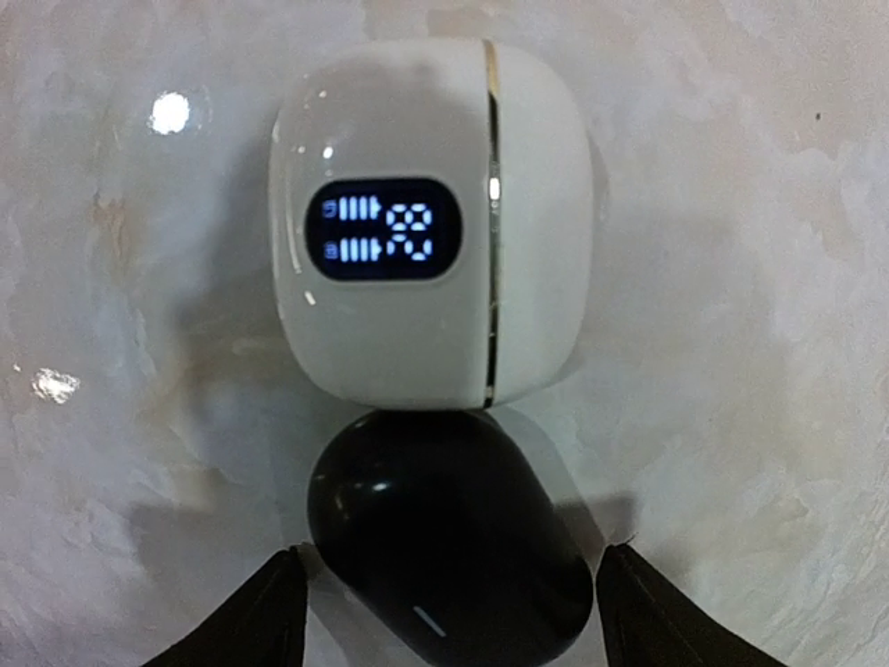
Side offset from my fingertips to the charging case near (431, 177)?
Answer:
Probably 0.3 centimeters to the left.
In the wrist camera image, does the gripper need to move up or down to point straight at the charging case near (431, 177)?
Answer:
The answer is up.
